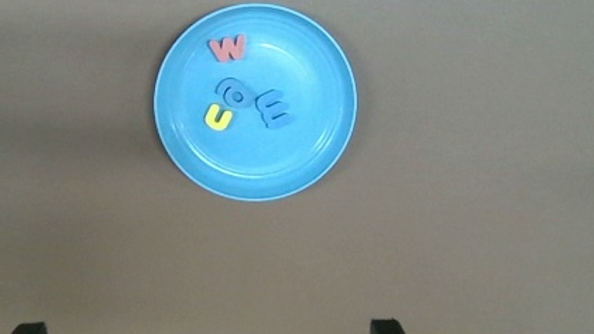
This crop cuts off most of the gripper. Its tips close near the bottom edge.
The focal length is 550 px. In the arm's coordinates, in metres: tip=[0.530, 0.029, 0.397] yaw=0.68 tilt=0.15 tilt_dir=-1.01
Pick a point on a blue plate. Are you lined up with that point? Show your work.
Blue plate: at (254, 99)
Where the gripper would land: (238, 87)
Gap right in the picture ≈ 0.016 m
Gap up in the picture ≈ -0.013 m
Picture right, in the arm's axes = (cos(yaw), sin(yaw)) = (cos(0.68), sin(0.68)) = (0.778, 0.629)
Picture up, in the arm's axes = (-sin(yaw), cos(yaw)) = (-0.629, 0.778)
Move = gap right × picture right + gap up × picture up = 0.016 × (0.778, 0.629) + (-0.013) × (-0.629, 0.778) = (0.021, 0.000) m
Goal = tip + move = (0.530, 0.029) + (0.021, 0.000) = (0.551, 0.029) m
Distance to move = √(0.021² + 0.000²) = 0.021 m
Lined up (within 0.02 m)? 0.021 ≥ 0.02, so no
